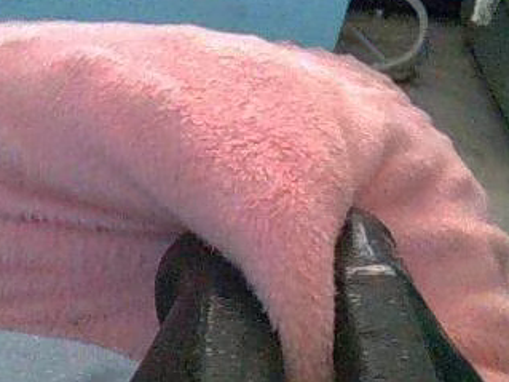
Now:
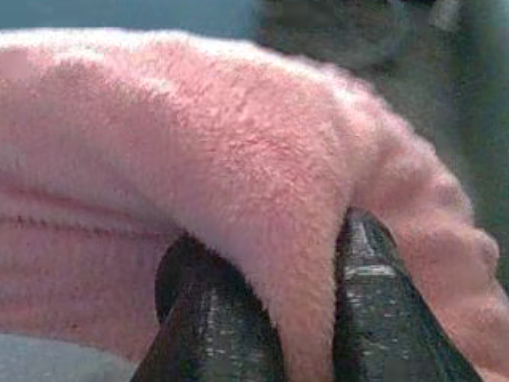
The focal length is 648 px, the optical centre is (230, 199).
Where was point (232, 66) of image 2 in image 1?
moved
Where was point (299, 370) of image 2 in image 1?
moved
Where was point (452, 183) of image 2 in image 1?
moved
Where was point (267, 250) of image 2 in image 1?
moved
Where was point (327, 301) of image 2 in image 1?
moved
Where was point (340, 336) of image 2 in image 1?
on the gripper
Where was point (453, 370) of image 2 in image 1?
on the gripper
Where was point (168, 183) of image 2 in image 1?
moved
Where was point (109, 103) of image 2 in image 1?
moved
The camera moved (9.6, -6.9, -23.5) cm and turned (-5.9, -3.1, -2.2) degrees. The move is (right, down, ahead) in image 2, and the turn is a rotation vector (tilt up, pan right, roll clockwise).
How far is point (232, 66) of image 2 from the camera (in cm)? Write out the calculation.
Match in image 1: it moved, so can't triangulate
Estimated depth ≈ 9.2 cm
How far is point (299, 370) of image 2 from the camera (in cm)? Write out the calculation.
Match in image 1: it moved, so can't triangulate
Estimated depth ≈ 6.5 cm
